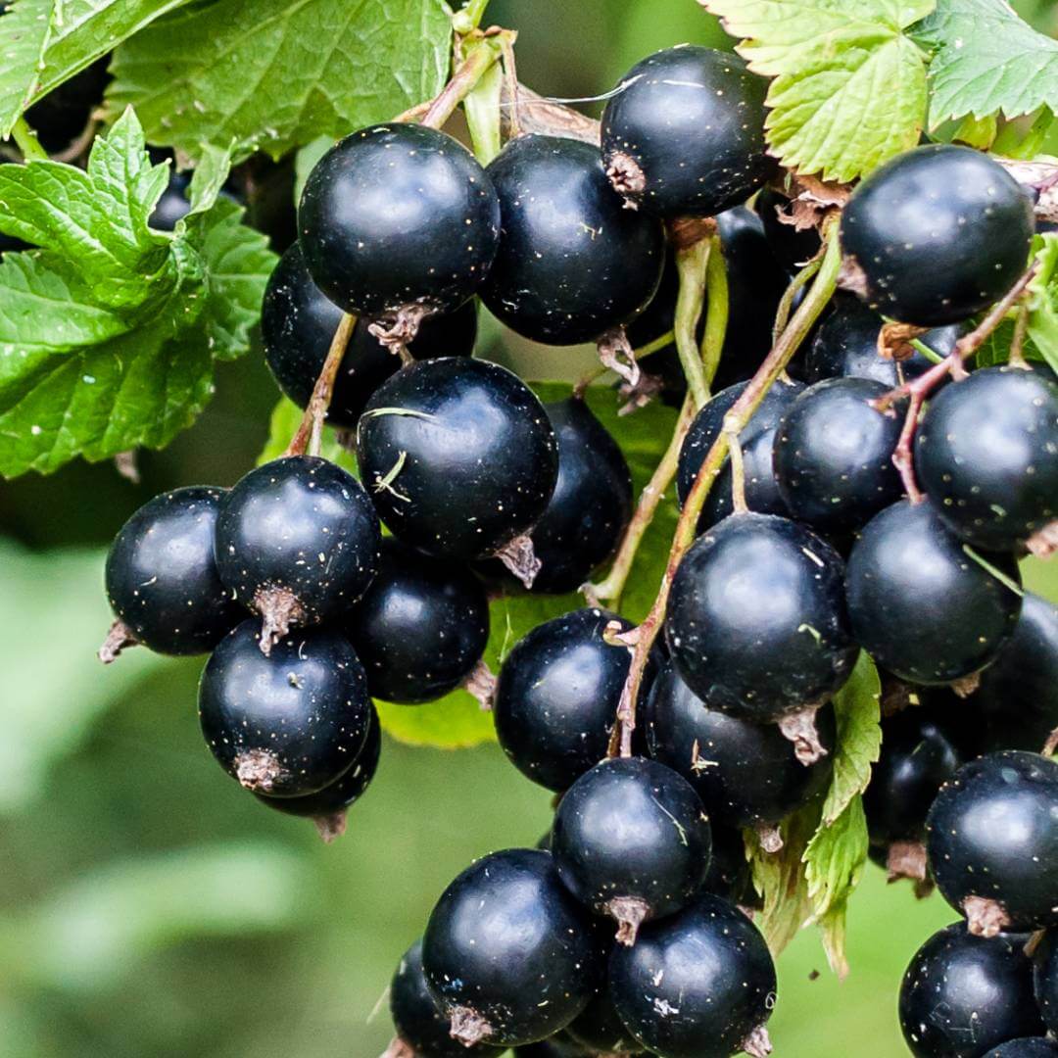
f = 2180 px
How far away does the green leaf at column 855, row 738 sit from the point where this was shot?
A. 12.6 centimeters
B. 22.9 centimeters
A
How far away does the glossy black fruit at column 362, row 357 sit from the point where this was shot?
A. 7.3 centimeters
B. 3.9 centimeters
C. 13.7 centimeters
C
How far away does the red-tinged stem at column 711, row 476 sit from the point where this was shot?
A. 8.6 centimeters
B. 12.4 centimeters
B
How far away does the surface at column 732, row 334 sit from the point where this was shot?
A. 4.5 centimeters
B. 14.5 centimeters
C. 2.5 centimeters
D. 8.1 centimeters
B
